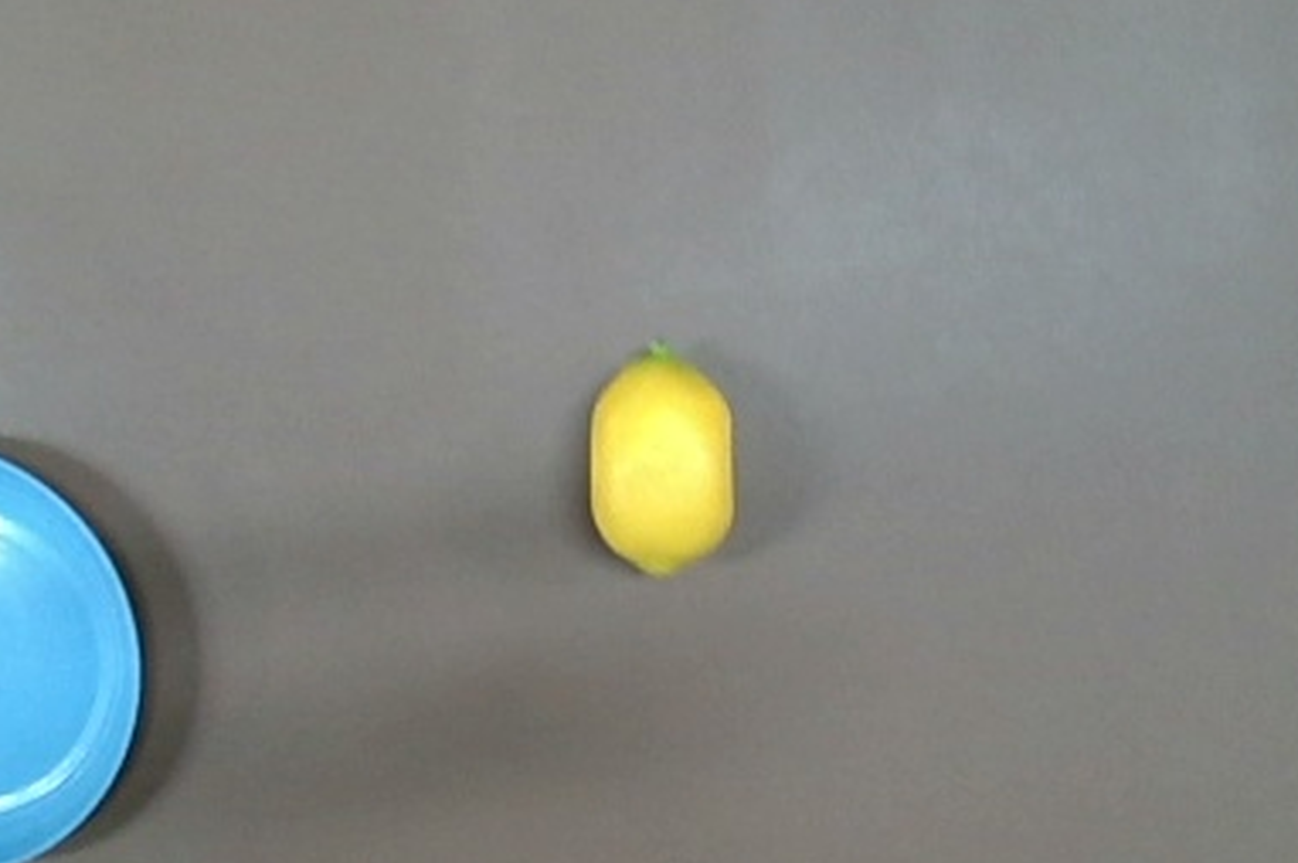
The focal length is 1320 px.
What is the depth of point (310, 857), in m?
0.61
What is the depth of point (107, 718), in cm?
59.3
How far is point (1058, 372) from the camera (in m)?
0.55
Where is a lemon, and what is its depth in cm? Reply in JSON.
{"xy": [660, 460], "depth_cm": 51.5}
